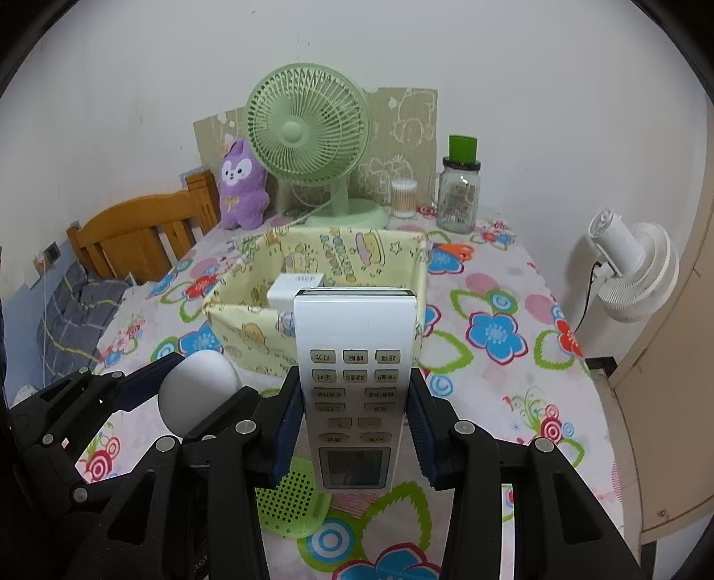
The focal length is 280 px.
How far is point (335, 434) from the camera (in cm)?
11.3
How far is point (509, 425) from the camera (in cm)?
21.7
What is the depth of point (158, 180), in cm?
61.7
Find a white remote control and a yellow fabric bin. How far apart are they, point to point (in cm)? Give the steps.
White remote control: pixel (355, 335), depth ≈ 9.9 cm
Yellow fabric bin: pixel (254, 333), depth ≈ 22.4 cm
Offset in the image plane ≈ 8.8 cm
Depth offset = 22.4 - 9.9 = 12.5 cm
Total distance = √(offset in the image plane² + depth offset²) = √(8.8² + 12.5²) = 15.3 cm
